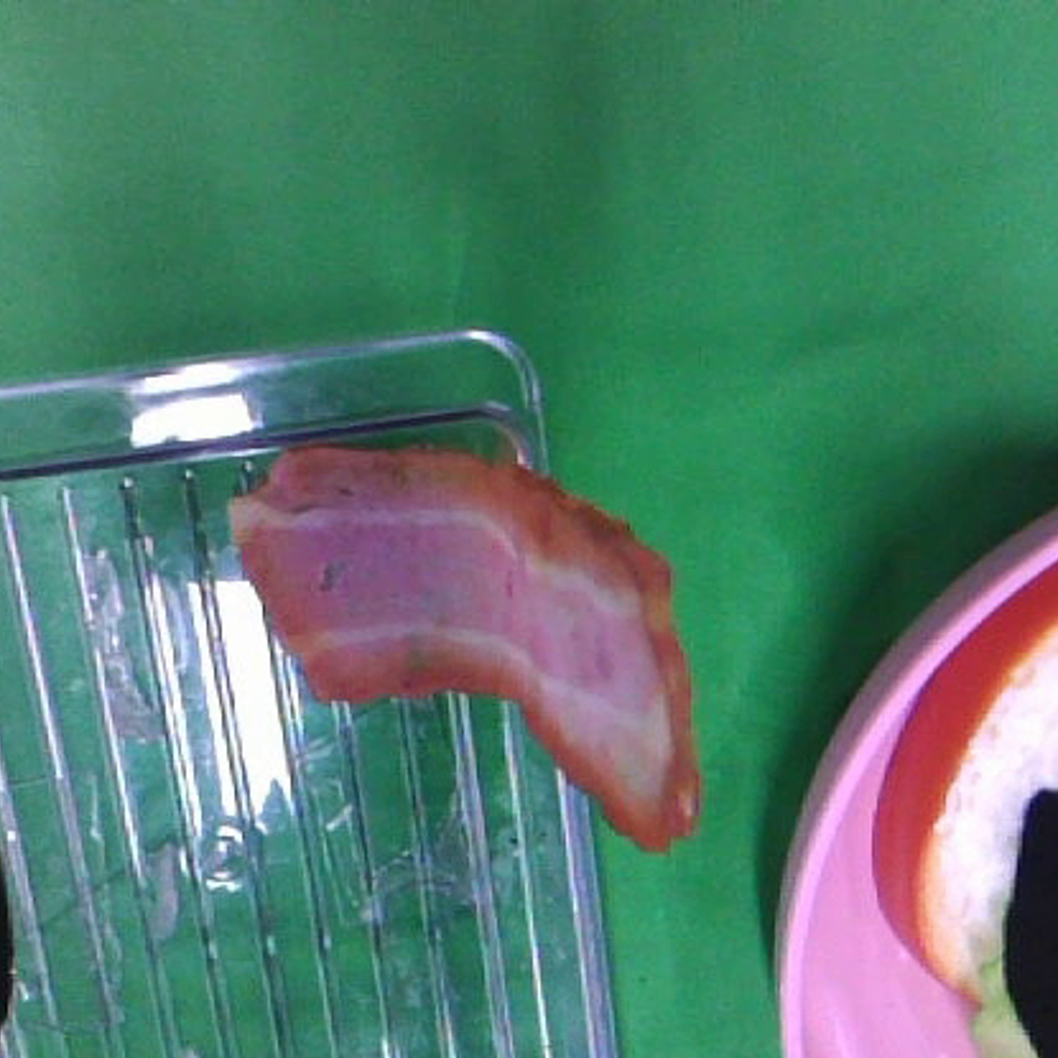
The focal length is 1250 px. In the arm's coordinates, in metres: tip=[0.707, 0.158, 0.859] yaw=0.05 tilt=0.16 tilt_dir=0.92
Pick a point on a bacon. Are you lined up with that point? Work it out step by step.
Bacon: at (419, 572)
Where the gripper would land: (429, 577)
Error right in the picture ≈ -0.002 m
Error up in the picture ≈ 0.001 m
Picture right, in the arm's axes = (cos(yaw), sin(yaw)) = (cos(0.05), sin(0.05)) = (0.999, 0.050)
Picture up, in the arm's axes = (-sin(yaw), cos(yaw)) = (-0.050, 0.999)
Move = error right * picture right + error up * picture up = -0.002 * (0.999, 0.050) + 0.001 * (-0.050, 0.999) = (-0.002, 0.001) m
New position = tip + move = (0.707, 0.158) + (-0.002, 0.001) = (0.705, 0.159) m
Distance to move = sqrt((-0.002)^2 + 0.001^2) = 0.002 m
Lined up (within 0.02 m)? 0.002 < 0.02, so yes
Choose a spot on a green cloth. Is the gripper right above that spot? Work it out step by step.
Green cloth: at (860, 279)
Where the gripper would land: (429, 577)
Error right in the picture ≈ 0.082 m
Error up in the picture ≈ 0.056 m
Picture right, in the arm's axes = (cos(yaw), sin(yaw)) = (cos(0.05), sin(0.05)) = (0.999, 0.050)
Picture up, in the arm's axes = (-sin(yaw), cos(yaw)) = (-0.050, 0.999)
Move = error right * picture right + error up * picture up = 0.082 * (0.999, 0.050) + 0.056 * (-0.050, 0.999) = (0.079, 0.060) m
New position = tip + move = (0.707, 0.158) + (0.079, 0.060) = (0.786, 0.218) m
Distance to move = sqrt(0.079^2 + 0.060^2) = 0.099 m
Lined up (within 0.02 m)? 0.099 >= 0.02, so no
